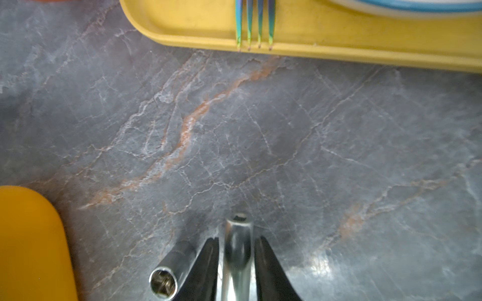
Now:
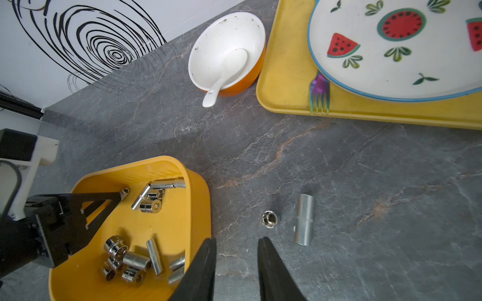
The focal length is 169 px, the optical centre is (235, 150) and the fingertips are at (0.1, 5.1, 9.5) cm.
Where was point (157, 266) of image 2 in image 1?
out of view
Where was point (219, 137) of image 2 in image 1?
[67, 106]
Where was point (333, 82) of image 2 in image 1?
out of view
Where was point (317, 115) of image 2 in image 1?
[250, 50]
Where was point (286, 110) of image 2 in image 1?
[188, 39]
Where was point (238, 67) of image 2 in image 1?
out of view
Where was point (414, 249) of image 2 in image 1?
[393, 282]
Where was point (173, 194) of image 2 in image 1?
out of view
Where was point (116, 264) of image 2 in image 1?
out of view
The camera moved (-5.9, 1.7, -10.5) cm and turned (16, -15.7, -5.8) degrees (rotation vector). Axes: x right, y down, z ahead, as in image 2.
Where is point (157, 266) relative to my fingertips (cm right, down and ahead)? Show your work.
Match in image 1: out of view, so can't triangulate
Estimated depth ≈ 23.4 cm
Right of the camera ≈ -11.0 cm
Down from the camera ≈ 15.1 cm
Offset = (right, down, depth) - fingertips = (-11.0, 15.1, 23.4) - (0.1, 5.1, 9.5) = (-11.1, 10.0, 13.9) cm
Between the fingers? no
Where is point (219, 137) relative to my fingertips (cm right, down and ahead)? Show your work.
Match in image 1: (67, 106)
Lens distortion: small
With the camera's turn undone = (67, 106) rotated by (-16, 15.7, 5.8) degrees = (147, 147)
Parallax in x = 147 - 219 = -72 px
Pixels from centre = 147 - 235 = -88 px
Depth = (focal length * move right - pixels from centre * move ahead) / parallax = (169 * (-5.9) - (-88) * (-10.5)) / (-72) = (-997.1 - 924) / (-72) = -1921.1 / (-72) = 26.7 cm
Right of the camera ≈ -2.6 cm
Down from the camera ≈ -1.8 cm
Offset = (right, down, depth) - fingertips = (-2.6, -1.8, 26.7) - (0.1, 5.1, 9.5) = (-2.7, -6.9, 17.2) cm
Between the fingers? no
